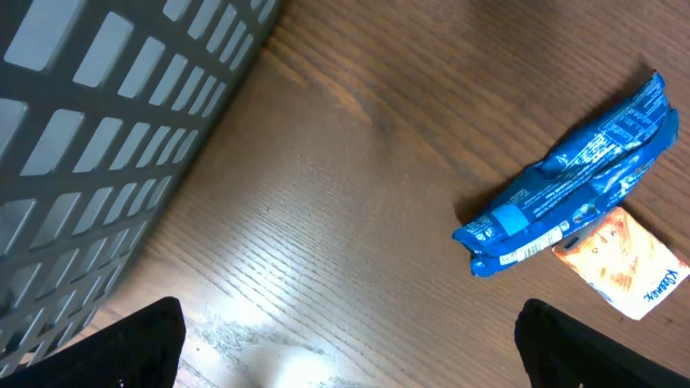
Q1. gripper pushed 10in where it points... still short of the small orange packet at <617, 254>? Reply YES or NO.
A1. NO.

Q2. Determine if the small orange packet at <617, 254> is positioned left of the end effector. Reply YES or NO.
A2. NO.

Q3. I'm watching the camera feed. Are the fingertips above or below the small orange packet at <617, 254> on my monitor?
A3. Below.

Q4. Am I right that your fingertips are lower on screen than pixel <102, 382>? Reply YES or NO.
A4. NO.

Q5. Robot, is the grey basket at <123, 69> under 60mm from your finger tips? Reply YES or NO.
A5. NO.

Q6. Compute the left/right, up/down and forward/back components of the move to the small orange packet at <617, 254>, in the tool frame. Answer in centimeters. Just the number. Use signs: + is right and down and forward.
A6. [19.6, 7.8, 13.6]

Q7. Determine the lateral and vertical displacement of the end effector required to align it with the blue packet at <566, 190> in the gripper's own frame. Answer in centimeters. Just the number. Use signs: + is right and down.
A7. [16.1, 3.7]

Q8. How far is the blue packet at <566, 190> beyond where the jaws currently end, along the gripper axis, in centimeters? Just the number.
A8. 16.0

